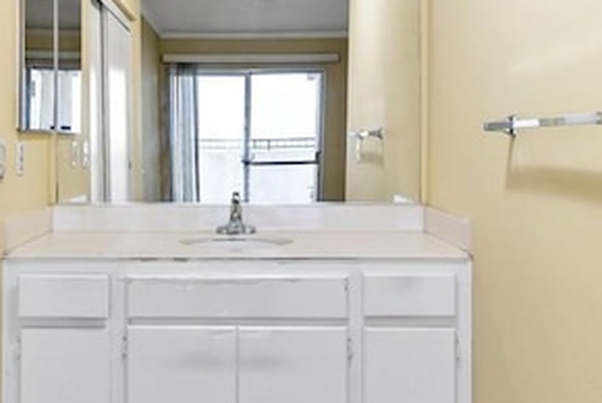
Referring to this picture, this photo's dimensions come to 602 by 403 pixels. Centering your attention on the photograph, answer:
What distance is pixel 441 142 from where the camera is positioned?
234cm

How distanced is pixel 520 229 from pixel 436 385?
2.06 feet

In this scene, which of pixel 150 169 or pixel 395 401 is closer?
pixel 395 401

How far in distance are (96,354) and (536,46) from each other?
5.01 feet

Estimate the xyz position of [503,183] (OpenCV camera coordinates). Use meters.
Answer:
(0.55, -0.06, 1.80)

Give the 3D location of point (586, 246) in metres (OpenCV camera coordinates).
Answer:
(0.58, 0.08, 1.38)

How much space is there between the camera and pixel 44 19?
6.99ft

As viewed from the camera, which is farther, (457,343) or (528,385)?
(457,343)

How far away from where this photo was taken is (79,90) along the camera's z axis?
2377mm

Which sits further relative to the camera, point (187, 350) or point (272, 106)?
point (272, 106)

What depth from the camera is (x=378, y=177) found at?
2534 millimetres

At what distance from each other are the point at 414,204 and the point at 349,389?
79cm

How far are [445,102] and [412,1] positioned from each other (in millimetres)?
472

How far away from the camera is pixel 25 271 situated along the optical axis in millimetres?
1946

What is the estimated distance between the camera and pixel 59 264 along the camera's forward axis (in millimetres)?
1950

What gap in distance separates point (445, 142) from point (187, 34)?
1.09m

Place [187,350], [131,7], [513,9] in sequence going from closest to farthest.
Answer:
[513,9]
[187,350]
[131,7]

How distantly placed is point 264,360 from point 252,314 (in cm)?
14

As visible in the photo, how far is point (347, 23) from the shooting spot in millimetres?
2509

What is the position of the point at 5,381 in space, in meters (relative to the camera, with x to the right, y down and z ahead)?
(-0.93, 0.56, 1.96)

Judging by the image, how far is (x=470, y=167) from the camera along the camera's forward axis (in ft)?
6.73

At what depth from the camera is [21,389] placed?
196cm

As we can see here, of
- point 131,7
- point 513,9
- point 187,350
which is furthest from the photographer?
point 131,7
